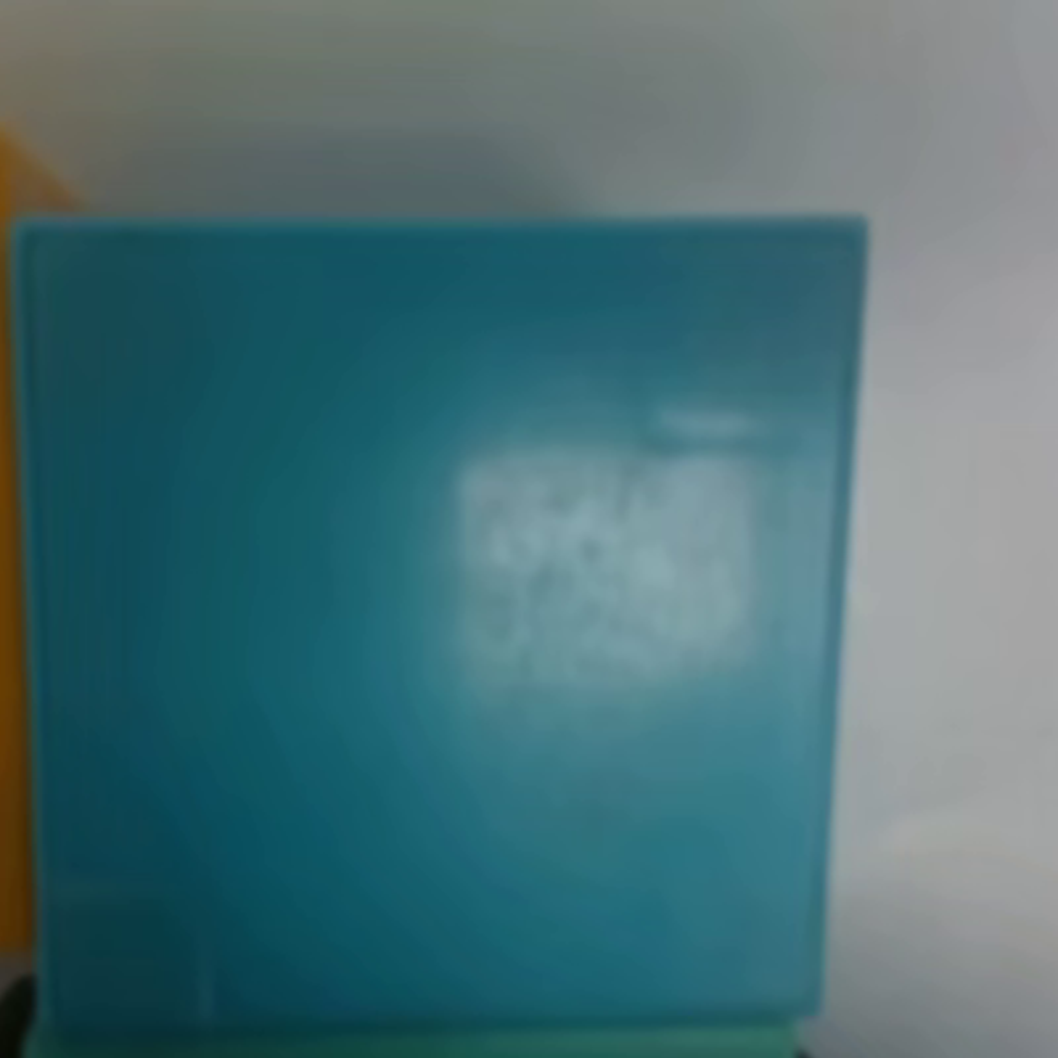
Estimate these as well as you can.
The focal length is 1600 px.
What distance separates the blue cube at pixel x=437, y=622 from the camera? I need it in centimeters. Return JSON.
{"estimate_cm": 8.2}
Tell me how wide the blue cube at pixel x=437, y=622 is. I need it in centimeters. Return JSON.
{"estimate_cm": 4.1}
